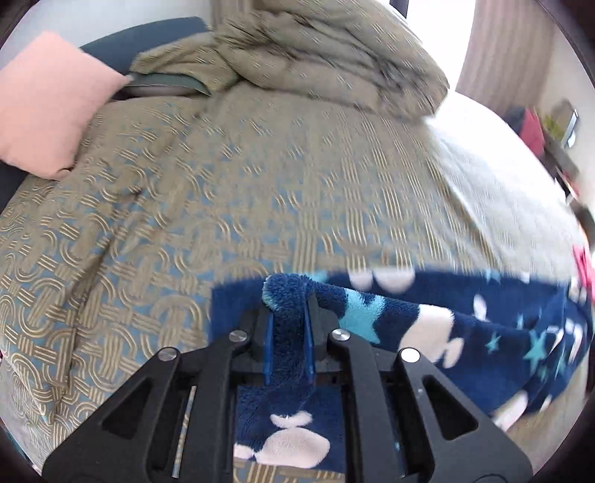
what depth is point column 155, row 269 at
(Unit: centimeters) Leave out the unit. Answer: 24.8
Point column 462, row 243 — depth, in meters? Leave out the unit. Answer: 0.297
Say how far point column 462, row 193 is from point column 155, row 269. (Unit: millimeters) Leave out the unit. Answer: 554
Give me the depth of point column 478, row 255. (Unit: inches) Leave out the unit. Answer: 11.1
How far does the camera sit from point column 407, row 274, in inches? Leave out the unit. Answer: 9.9
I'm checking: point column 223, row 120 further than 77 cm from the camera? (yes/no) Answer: No
